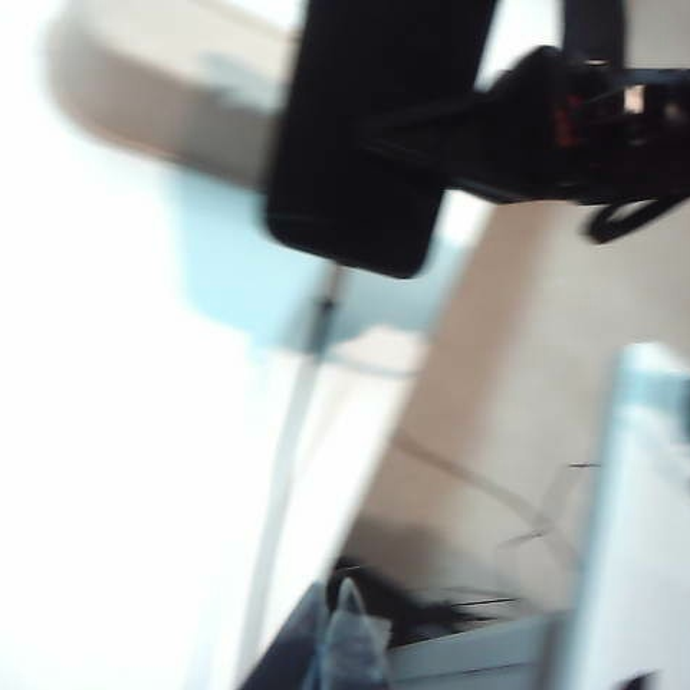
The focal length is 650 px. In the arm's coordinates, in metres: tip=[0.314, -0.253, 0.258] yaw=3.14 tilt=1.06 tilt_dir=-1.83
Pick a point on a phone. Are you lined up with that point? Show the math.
Phone: pixel (355, 143)
Going straight down, the gripper lands at: (140, 665)
Gap right in the picture ~ 0.033 m
Gap up in the picture ~ 0.196 m
Picture right, in the arm's axes = (cos(yaw), sin(yaw)) = (cos(3.14), sin(3.14)) = (-1.000, 0.002)
Picture up, in the arm's axes = (-sin(yaw), cos(yaw)) = (-0.002, -1.000)
Move = gap right * picture right + gap up * picture up = 0.033 * (-1.000, 0.002) + 0.196 * (-0.002, -1.000) = (-0.033, -0.196) m
Target = tip + move = (0.314, -0.253) + (-0.033, -0.196) = (0.281, -0.449) m
Distance to move = sqrt((-0.033)**2 + (-0.196)**2) = 0.199 m
Lined up (within 0.02 m)? 0.199 >= 0.02, so no
